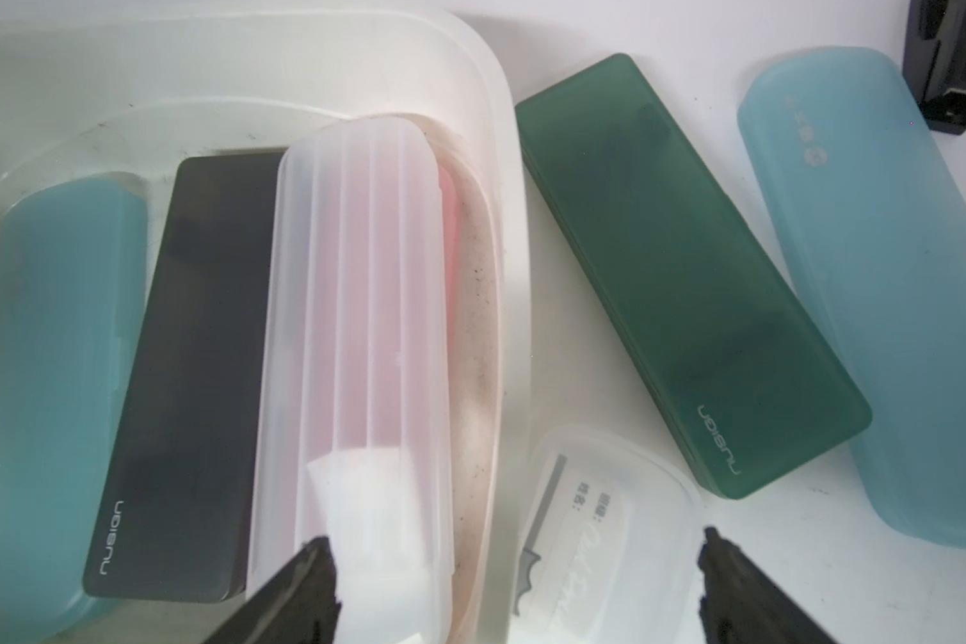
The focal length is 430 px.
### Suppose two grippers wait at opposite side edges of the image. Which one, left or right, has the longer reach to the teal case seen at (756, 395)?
Left.

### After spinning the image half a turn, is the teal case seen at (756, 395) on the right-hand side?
No.

